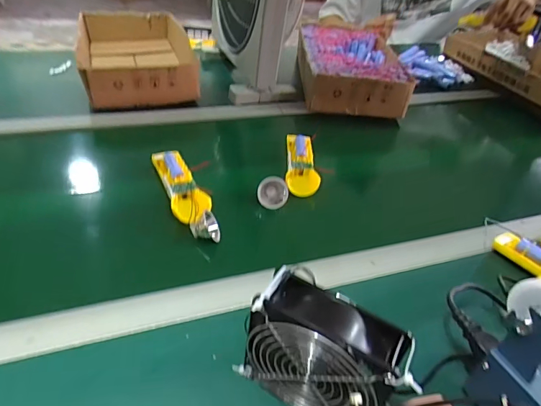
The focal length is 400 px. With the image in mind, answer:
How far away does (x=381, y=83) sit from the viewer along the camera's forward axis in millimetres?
788

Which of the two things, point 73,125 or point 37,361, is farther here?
point 73,125

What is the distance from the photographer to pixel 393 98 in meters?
0.81

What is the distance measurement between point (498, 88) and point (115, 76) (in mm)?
911

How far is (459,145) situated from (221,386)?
3.854 ft

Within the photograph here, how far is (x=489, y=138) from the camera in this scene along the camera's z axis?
3.878ft

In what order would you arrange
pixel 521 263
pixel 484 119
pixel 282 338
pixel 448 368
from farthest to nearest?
pixel 484 119
pixel 521 263
pixel 448 368
pixel 282 338

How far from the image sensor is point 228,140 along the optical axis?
100.1 centimetres

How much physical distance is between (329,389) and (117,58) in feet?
2.99

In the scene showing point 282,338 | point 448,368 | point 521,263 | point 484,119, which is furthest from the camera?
point 484,119

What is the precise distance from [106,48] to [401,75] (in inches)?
27.30

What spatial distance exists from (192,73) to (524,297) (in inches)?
26.04

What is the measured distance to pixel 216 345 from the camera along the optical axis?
1.333 ft

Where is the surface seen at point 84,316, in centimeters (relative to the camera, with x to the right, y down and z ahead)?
(-19.0, 11.6, 41.2)

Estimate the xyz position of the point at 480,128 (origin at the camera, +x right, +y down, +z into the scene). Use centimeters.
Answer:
(63.1, -22.3, 120.6)

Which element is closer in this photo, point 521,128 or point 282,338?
point 282,338

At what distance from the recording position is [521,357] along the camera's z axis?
0.33 metres

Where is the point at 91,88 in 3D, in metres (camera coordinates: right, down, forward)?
(-0.322, -0.205, 0.723)

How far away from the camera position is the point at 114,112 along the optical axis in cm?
77.1

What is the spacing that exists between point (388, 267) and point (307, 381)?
0.23 m

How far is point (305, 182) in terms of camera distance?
624mm

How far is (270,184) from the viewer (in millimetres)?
614

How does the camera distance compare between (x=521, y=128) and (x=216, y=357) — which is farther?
(x=521, y=128)
